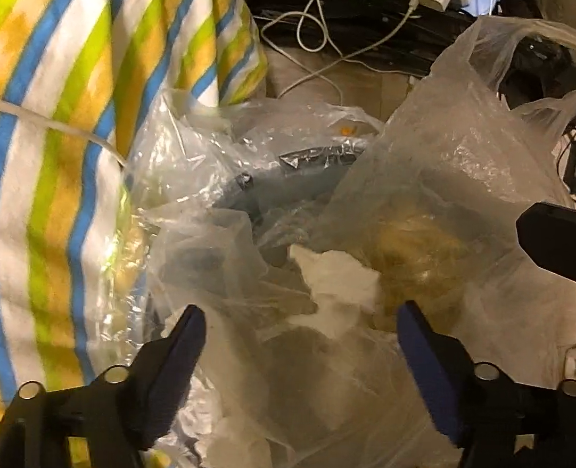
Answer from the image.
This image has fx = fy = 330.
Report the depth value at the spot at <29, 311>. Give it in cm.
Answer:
11.0
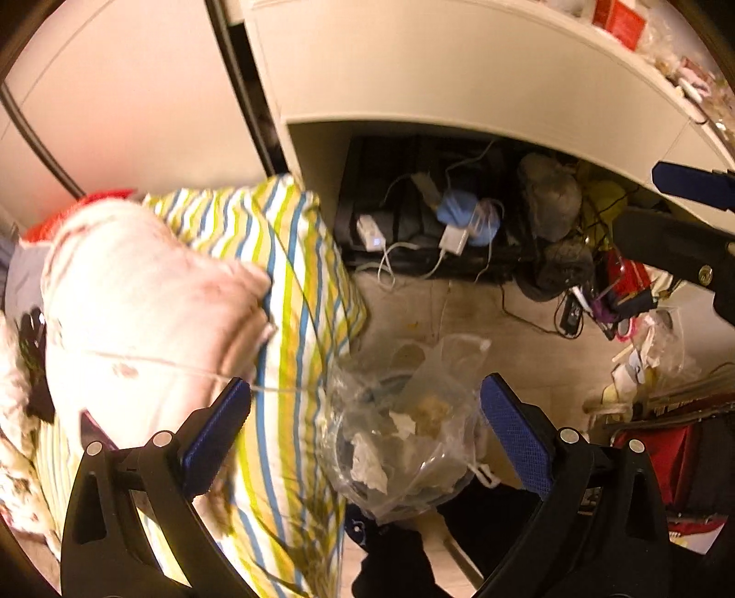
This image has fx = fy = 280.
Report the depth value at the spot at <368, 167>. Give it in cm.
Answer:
81.9
